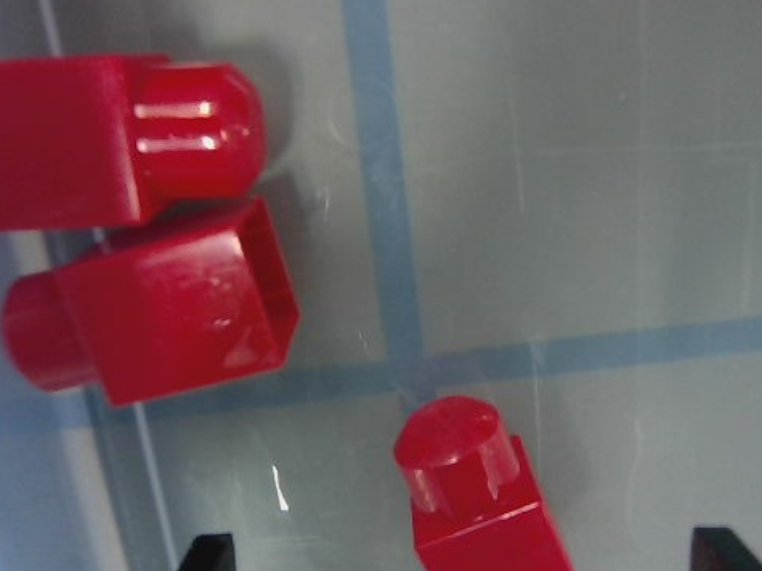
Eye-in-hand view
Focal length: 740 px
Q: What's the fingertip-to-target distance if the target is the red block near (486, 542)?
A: 0.8 cm
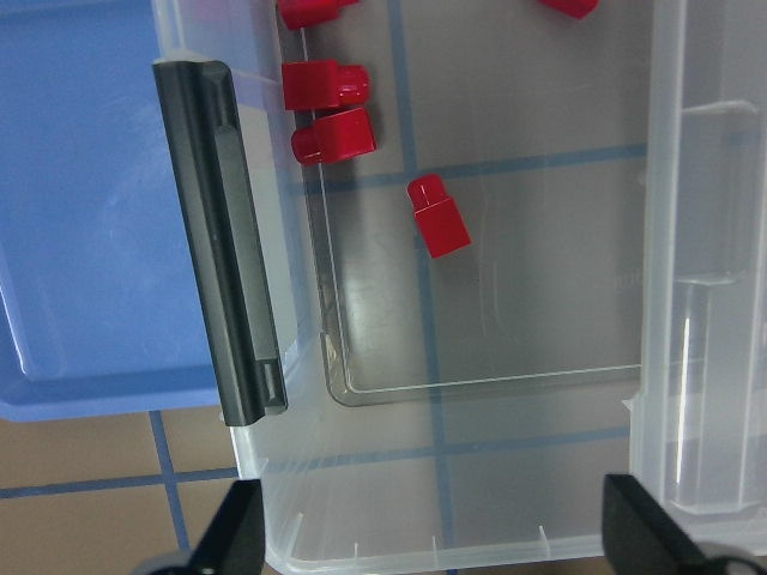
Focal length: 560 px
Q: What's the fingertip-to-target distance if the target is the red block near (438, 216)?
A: 26.3 cm
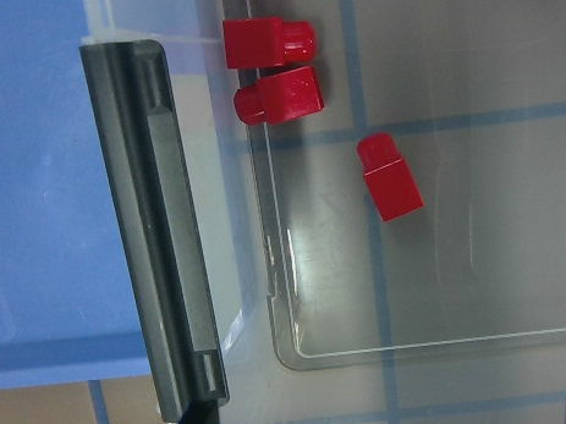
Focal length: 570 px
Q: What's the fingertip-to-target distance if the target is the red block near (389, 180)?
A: 24.0 cm
